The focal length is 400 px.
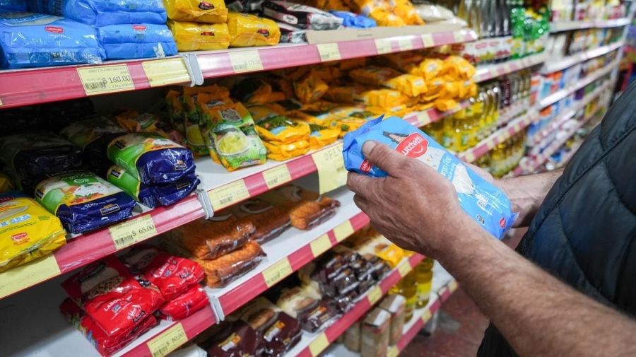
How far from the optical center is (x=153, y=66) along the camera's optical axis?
871 millimetres

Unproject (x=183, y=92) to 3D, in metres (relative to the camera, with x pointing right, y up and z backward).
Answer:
(-0.45, 0.29, -1.33)

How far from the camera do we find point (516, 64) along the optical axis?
2512 mm

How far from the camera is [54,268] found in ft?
2.57

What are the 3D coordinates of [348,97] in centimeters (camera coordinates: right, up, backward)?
(14, 38, -185)

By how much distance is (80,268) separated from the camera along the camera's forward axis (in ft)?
4.27

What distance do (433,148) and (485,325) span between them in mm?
1967

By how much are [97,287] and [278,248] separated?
1.85ft

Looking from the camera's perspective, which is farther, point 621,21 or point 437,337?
point 621,21

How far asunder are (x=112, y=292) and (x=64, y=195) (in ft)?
1.00

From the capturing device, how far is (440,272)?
2543mm

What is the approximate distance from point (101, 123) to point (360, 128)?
0.78m

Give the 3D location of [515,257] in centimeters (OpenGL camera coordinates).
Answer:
(30, -12, -60)

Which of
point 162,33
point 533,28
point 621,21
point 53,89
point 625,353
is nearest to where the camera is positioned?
point 625,353

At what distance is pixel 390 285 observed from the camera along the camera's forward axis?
1.82 metres

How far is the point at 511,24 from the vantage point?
274 centimetres

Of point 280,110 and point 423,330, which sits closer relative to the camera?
point 280,110

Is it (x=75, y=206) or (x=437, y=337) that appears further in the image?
(x=437, y=337)

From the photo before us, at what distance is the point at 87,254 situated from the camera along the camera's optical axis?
83 cm

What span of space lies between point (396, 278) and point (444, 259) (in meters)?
1.23

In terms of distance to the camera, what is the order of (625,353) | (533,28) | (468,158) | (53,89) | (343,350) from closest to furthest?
(625,353)
(53,89)
(343,350)
(468,158)
(533,28)

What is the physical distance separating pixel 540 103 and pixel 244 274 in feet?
9.89

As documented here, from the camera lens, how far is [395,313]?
1866 millimetres
